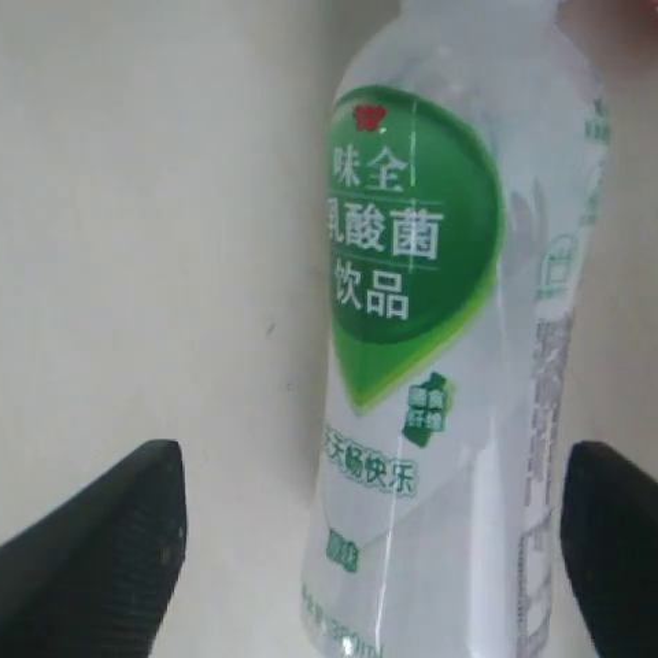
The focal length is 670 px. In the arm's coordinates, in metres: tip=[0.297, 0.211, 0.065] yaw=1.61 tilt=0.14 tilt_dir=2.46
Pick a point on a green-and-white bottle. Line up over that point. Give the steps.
Green-and-white bottle: at (444, 331)
Spot straight below the gripper: (358, 421)
Offset right in the picture ≈ 0.017 m
Offset up in the picture ≈ 0.022 m
Picture right, in the arm's axes = (cos(yaw), sin(yaw)) = (cos(1.61), sin(1.61)) = (-0.039, 0.999)
Picture up, in the arm's axes = (-sin(yaw), cos(yaw)) = (-0.999, -0.039)
Move = offset right · picture right + offset up · picture up = 0.017 · (-0.039, 0.999) + 0.022 · (-0.999, -0.039) = (-0.023, 0.016) m
Goal = tip + move = (0.297, 0.211) + (-0.023, 0.016) = (0.274, 0.227) m
Distance to move = √((-0.023)² + 0.016²) = 0.028 m
Lined up to begin with (within 0.02 m)? 0.028 ≥ 0.02, so no
